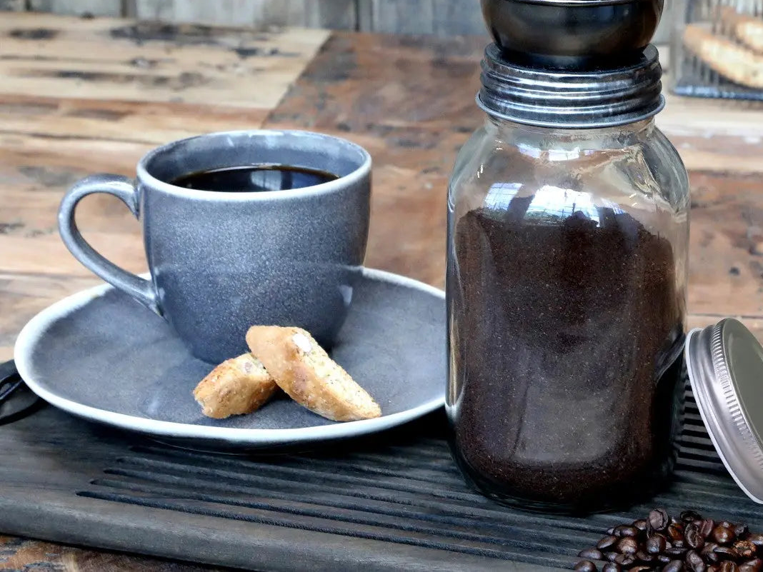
A ruler laid along the gray ceramic saucer near 163,372 would read about 17 centimetres.
The span of the gray ceramic cup near 239,238 from edge to edge is 12 centimetres.
The range from the camera to the gray ceramic saucer near 163,372 is 89 centimetres.
Seen from the camera, the manual coffee grinder near 559,216 lies at a depth of 80 centimetres.
The silver screw-on jar lid near 745,410 sits 83 centimetres from the camera.
The range from the camera to the gray ceramic cup near 239,238 is 87 centimetres.
